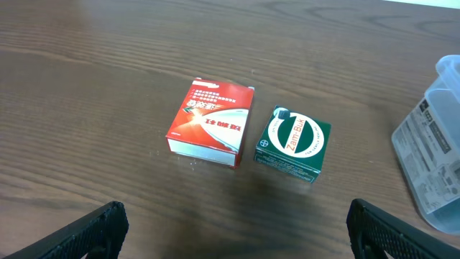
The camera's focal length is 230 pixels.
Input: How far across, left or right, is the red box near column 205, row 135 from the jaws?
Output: left: 0.025 metres
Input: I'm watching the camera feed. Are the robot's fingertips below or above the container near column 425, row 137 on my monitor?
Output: below
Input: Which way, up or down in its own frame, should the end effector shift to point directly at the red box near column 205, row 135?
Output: down
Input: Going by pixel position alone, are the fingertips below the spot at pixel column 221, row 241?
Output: no
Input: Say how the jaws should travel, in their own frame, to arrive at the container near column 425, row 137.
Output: right: 0.172 metres / down: 0.023 metres / forward: 0.110 metres
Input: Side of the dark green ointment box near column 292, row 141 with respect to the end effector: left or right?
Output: right
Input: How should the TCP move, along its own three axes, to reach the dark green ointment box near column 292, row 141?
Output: right: 0.060 metres / down: 0.037 metres / forward: 0.128 metres
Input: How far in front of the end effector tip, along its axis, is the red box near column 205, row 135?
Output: about 0.127 metres
